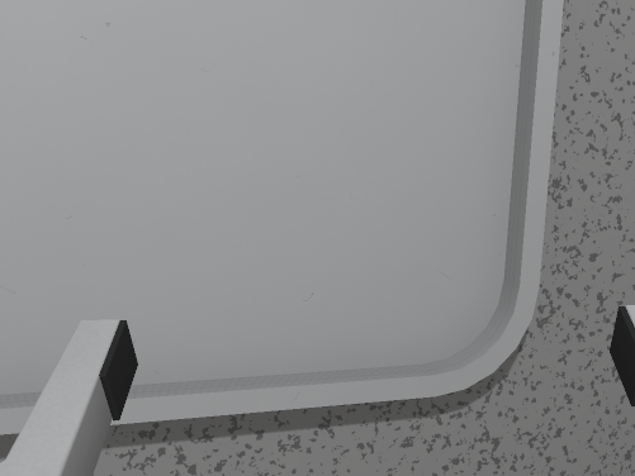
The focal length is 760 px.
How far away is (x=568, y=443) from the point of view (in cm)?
28.9

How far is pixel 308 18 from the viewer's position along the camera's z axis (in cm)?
23.2

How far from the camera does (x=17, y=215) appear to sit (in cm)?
22.1

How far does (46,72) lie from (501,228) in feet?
0.498

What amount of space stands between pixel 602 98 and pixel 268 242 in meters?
0.130

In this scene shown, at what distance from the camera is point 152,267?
233 mm

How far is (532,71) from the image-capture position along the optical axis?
245 millimetres

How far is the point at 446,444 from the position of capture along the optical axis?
275 millimetres

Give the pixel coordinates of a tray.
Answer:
[181,167]

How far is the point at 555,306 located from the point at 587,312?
1.4 centimetres

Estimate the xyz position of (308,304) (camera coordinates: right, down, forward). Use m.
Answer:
(-0.003, 0.022, 0.248)

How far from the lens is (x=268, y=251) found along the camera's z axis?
0.241 meters

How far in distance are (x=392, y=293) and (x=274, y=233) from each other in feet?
0.150

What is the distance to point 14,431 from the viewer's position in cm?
22.0

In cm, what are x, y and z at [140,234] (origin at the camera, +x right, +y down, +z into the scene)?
(-5.2, -0.1, 23.0)
